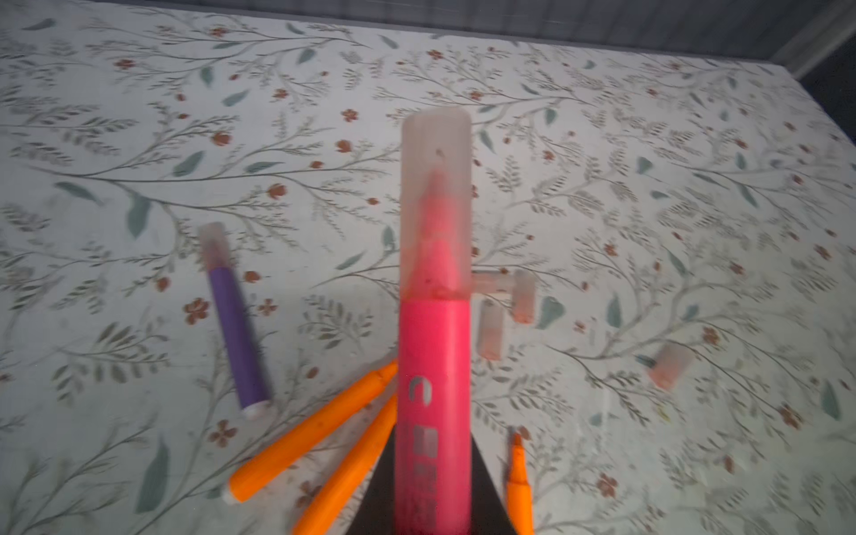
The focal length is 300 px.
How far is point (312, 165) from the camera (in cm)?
27.3
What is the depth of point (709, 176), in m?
0.35
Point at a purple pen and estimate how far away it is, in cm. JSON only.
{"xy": [251, 388], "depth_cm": 18.2}
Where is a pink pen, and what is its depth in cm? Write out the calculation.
Position in the image: (432, 430)
Endpoints: (399, 321), (469, 321)
Size in the image = 469 - 399 = 70 px
True size: about 1.4 cm
Depth = focal length * true size / size in the image = 300 * 1.4 / 70 = 6.0 cm
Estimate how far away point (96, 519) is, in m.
0.16
